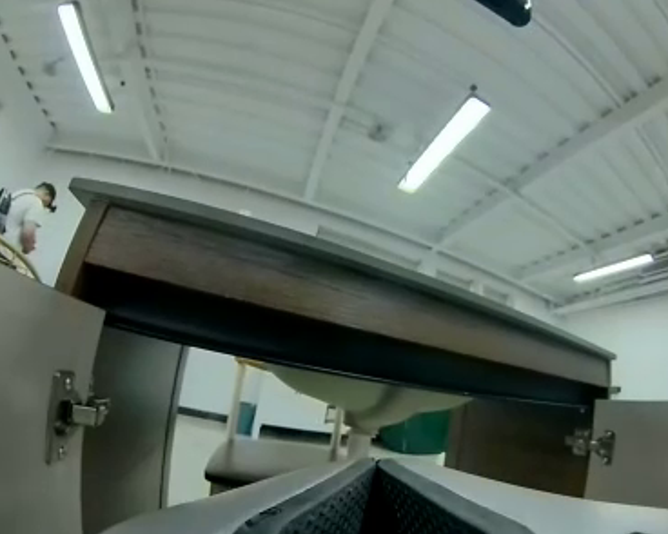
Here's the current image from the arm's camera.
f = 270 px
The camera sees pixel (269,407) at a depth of 2.19 metres.
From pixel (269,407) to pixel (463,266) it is 3.29 metres.
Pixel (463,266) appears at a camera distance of 3.86 metres.
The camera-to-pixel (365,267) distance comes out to 0.23 metres.
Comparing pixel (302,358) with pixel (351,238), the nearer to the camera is pixel (302,358).
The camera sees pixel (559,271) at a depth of 3.28 metres.
